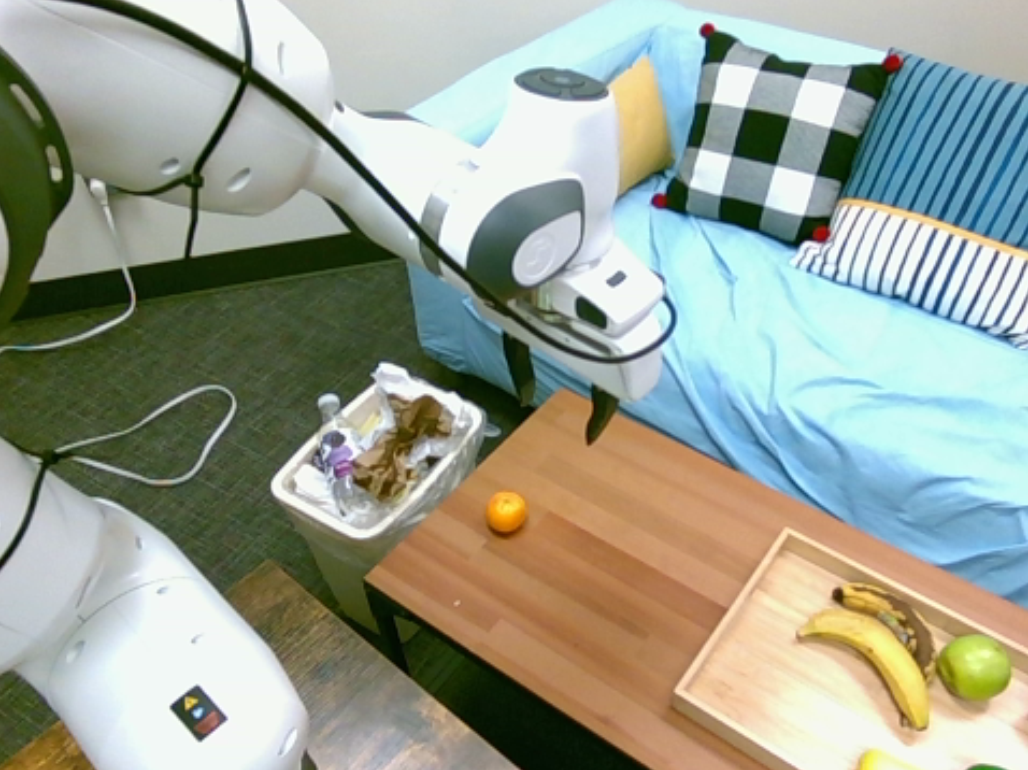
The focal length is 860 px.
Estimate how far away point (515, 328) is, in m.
0.815
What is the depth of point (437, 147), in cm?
63.8
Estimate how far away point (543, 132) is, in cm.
60.2
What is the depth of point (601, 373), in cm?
77.0
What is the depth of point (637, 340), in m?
0.719
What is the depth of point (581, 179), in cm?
62.4
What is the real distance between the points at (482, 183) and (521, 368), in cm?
28.4
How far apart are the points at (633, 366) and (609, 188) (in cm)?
15.0
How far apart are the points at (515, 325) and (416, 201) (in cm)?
21.8
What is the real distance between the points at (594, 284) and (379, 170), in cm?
19.3
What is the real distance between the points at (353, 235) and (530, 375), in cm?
26.3
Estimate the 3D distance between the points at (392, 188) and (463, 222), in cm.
6.8
